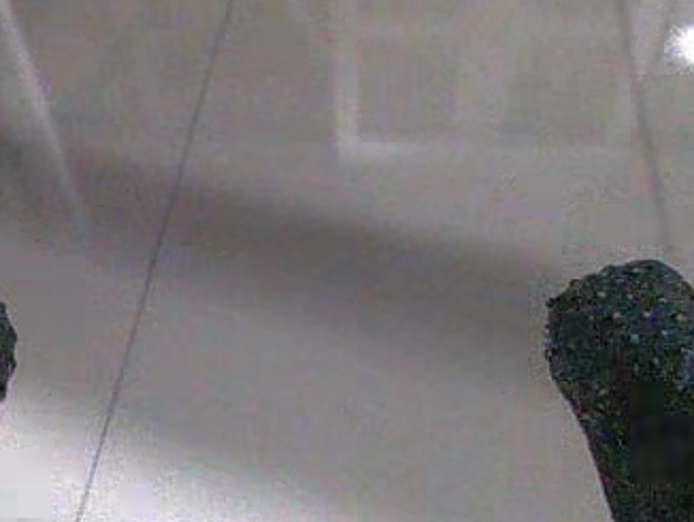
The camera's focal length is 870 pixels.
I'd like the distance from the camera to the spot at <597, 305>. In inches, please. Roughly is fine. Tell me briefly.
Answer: Estimated at 4 inches.
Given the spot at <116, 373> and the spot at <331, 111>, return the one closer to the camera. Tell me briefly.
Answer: Closer: the spot at <116, 373>
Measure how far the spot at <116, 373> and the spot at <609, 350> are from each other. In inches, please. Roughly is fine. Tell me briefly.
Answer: Straight line: 31 inches.
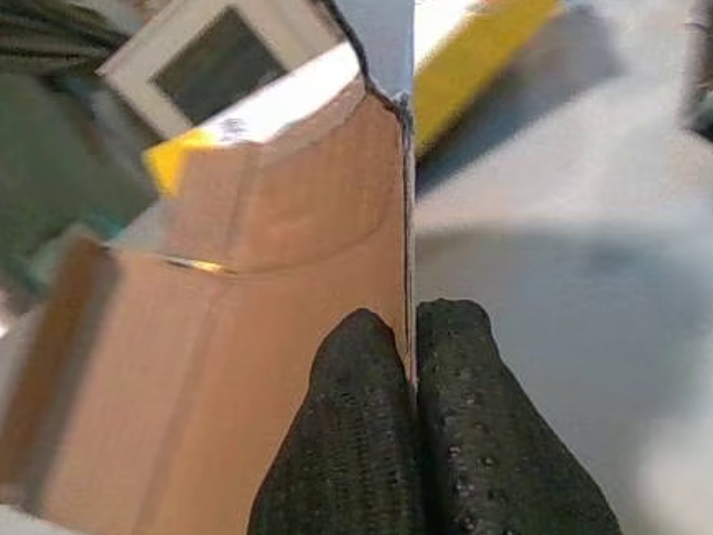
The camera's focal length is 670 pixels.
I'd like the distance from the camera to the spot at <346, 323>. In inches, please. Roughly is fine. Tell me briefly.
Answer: Estimated at 4 inches.
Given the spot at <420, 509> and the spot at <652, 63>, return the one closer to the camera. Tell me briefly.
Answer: Closer: the spot at <420, 509>
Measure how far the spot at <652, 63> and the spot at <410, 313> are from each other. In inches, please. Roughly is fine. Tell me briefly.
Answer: Straight line: 7 inches.
